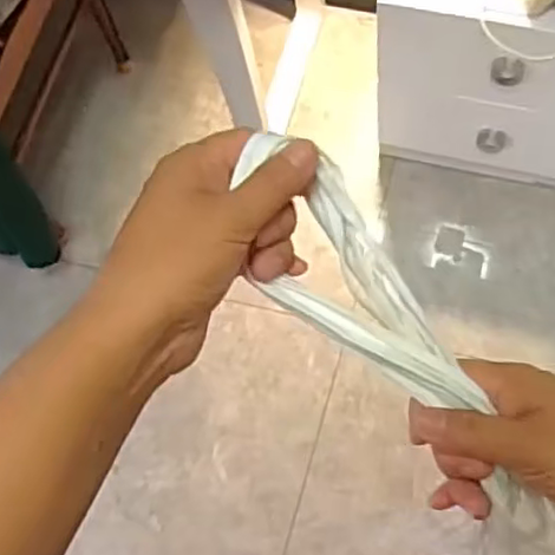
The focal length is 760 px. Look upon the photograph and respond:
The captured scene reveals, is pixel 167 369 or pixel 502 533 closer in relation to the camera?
pixel 167 369

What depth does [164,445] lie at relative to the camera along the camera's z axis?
57.02 inches

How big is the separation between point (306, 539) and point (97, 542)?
379mm

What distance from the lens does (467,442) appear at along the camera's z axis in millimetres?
359

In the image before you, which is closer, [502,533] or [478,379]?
[478,379]

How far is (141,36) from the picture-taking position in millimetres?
1799

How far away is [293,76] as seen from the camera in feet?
5.711

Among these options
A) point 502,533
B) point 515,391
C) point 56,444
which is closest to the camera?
point 56,444

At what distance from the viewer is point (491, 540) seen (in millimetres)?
1305

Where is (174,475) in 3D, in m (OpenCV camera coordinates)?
(-0.186, 0.366, 1.419)

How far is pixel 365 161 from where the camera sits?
5.370 ft

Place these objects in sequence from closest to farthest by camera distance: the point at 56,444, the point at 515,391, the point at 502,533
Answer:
the point at 56,444
the point at 515,391
the point at 502,533

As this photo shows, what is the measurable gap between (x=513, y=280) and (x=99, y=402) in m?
1.294

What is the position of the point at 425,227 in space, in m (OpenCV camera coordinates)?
(0.307, -0.103, 1.538)

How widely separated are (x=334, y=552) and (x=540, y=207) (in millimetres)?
804

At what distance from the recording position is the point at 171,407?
4.848 feet

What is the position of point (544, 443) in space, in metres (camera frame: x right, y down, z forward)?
(0.125, 0.077, 0.341)

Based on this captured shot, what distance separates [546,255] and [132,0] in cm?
107.0

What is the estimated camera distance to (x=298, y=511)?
53.21 inches

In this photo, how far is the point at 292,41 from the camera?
5.724 feet

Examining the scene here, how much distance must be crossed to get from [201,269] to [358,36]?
5.182 feet

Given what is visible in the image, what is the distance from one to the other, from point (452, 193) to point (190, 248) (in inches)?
50.23
